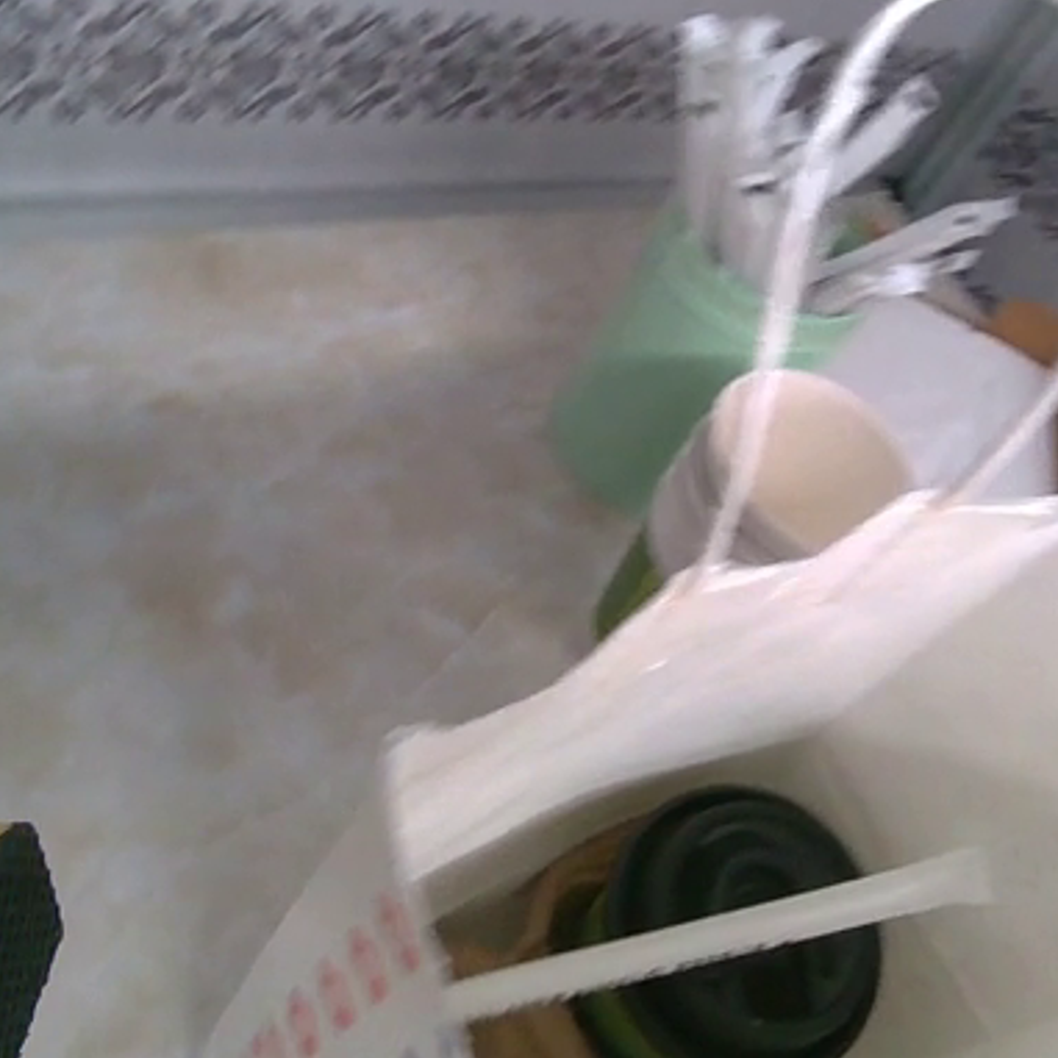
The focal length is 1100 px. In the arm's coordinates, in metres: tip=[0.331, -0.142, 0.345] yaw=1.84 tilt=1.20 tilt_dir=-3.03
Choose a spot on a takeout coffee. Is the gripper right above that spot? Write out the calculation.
Takeout coffee: at (723, 1051)
Where the gripper would land: below the picture
Gap right in the picture ≈ 0.127 m
Gap up in the picture ≈ 0.045 m
Picture right, in the arm's axes = (cos(yaw), sin(yaw)) = (cos(1.84), sin(1.84)) = (-0.266, 0.964)
Picture up, in the arm's axes = (-sin(yaw), cos(yaw)) = (-0.964, -0.266)
Move = gap right · picture right + gap up · picture up = 0.127 · (-0.266, 0.964) + 0.045 · (-0.964, -0.266) = (-0.077, 0.110) m
Target = tip + move = (0.331, -0.142) + (-0.077, 0.110) = (0.254, -0.032) m
Length of the move = √((-0.077)² + 0.110²) = 0.134 m
Lined up (within 0.02 m)? 0.134 ≥ 0.02, so no
